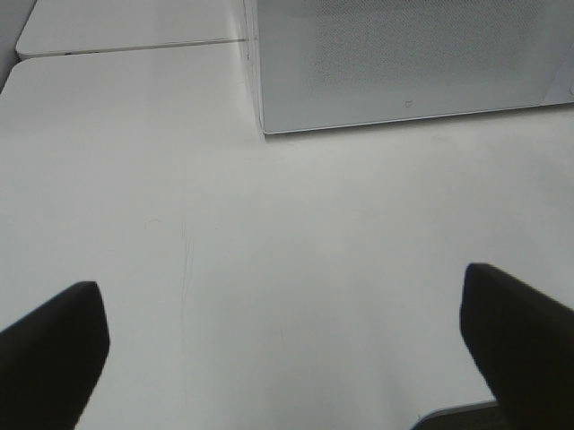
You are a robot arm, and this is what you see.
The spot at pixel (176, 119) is 0.0 centimetres above the table.
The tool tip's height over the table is 25.0 centimetres.
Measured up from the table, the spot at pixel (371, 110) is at 3.6 centimetres.
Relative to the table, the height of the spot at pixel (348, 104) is 4.9 centimetres.
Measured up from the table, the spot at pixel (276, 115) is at 4.6 centimetres.
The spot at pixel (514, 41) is 11.1 centimetres above the table.
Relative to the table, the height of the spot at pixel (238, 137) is 0.0 centimetres.
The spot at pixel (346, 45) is 12.6 centimetres above the table.
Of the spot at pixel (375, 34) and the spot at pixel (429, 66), the spot at pixel (429, 66) is lower.
